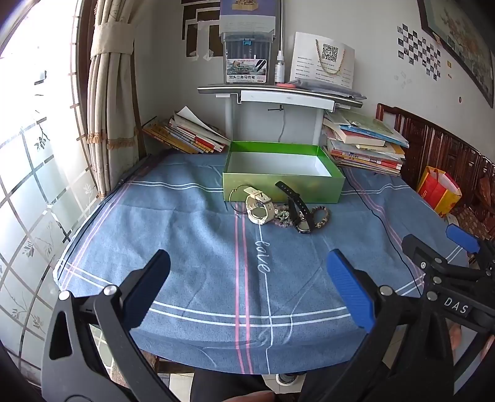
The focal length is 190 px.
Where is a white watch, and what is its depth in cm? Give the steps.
Position in the image: (255, 197)
Edges: (257, 190), (263, 224)
Size in the image = √((263 − 257)² + (224 − 190)²) = 35 px
True size ≈ 6.6 cm
Depth = focal length × true size ÷ size in the image = 190 × 6.6 ÷ 35 = 35.8 cm
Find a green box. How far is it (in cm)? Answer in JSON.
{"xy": [305, 168], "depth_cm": 55.1}
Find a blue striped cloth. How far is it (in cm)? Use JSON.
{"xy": [248, 299], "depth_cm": 24.2}
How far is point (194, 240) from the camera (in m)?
0.331
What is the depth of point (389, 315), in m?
0.047
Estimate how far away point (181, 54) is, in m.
0.553
